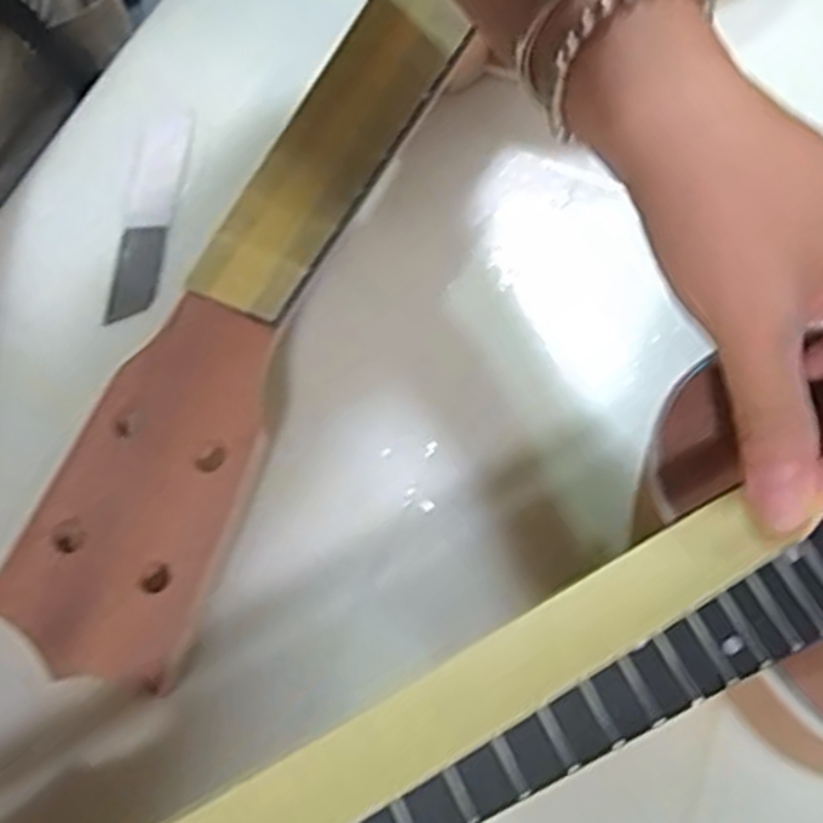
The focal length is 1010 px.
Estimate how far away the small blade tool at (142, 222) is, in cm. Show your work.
Opposite edges: (169, 118), (122, 322)
Real size across the line of sight: about 8.4 cm
Size in the image = sqrt((169 - 122)^2 + (322 - 118)^2) = 209 px
Depth = focal length * real size / size in the image = 1010 * 8.4 / 209 = 40.6 cm
